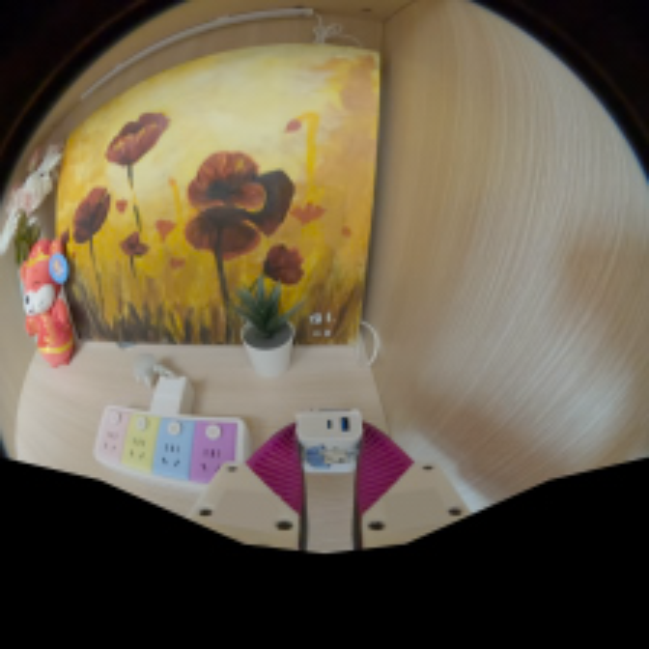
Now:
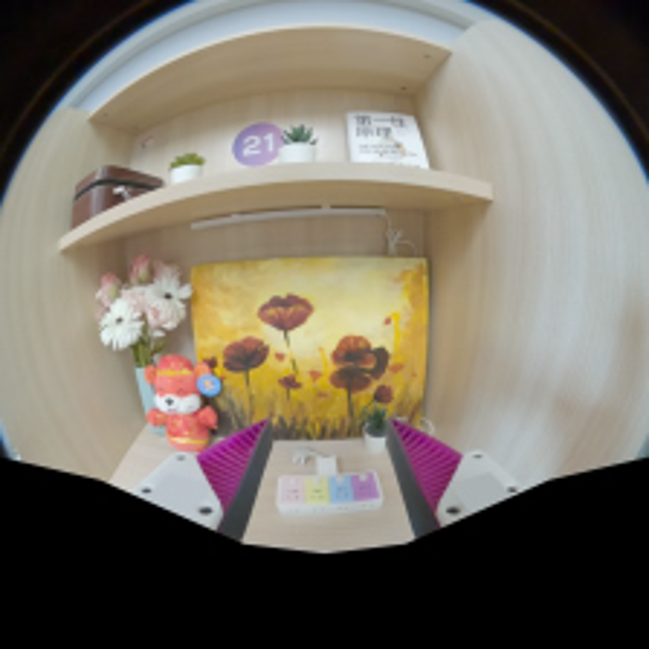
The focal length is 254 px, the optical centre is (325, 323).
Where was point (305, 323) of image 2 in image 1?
[155, 146]
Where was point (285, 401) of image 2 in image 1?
[131, 277]
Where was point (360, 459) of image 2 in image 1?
[237, 387]
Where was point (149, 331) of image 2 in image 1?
[26, 222]
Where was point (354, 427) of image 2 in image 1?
[236, 324]
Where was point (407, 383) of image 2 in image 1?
[331, 247]
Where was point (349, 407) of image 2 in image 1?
[221, 285]
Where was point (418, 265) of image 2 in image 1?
[363, 57]
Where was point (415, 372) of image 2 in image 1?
[349, 226]
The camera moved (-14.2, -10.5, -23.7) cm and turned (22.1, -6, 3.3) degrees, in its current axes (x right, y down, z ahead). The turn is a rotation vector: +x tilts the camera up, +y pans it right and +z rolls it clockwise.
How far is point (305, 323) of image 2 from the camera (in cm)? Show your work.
In image 1: (155, 146)
Lens distortion: too large to triangulate
Depth by eye ≈ 49.7 cm
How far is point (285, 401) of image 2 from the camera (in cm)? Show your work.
In image 1: (131, 277)
Lens distortion: too large to triangulate
Depth by eye ≈ 51.7 cm
